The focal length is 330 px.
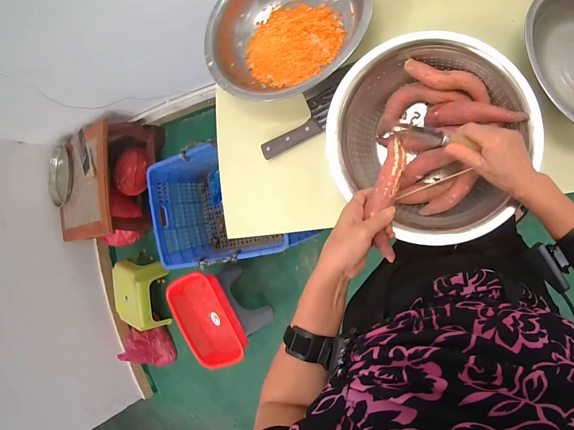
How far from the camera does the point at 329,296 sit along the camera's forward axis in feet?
1.19

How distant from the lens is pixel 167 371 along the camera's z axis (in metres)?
1.77

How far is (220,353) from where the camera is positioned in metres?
1.23

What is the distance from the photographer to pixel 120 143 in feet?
4.66

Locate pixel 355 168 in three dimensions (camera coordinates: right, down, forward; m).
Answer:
(0.102, -0.069, 0.477)

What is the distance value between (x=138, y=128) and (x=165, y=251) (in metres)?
0.71

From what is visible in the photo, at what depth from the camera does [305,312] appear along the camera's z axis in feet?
1.20

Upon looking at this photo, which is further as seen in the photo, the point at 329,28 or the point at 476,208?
the point at 329,28

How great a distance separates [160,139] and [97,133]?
38.7 centimetres

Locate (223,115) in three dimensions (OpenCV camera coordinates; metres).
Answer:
(-0.135, -0.193, 0.636)

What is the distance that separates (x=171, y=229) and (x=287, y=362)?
3.494ft

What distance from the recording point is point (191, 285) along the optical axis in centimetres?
132.6

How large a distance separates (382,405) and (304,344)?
175mm

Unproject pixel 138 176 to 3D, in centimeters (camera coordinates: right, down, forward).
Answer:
(-76.1, -16.9, 151.6)

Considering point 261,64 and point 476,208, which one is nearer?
point 476,208

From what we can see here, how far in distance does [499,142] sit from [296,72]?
0.39 m

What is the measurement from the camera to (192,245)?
4.468ft

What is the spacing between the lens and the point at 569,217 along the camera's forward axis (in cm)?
25.8

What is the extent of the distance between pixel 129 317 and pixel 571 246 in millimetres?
1835

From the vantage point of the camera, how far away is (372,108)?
488 millimetres
